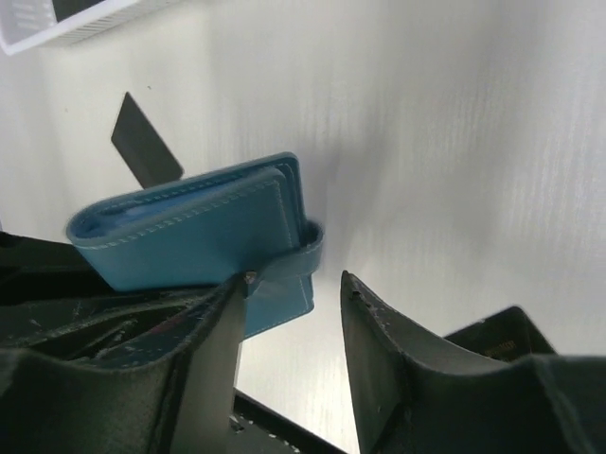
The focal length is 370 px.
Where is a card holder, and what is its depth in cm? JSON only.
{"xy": [199, 231], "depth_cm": 12.6}
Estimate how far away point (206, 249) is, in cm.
13.3
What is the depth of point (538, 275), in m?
0.152
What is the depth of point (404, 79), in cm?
16.4
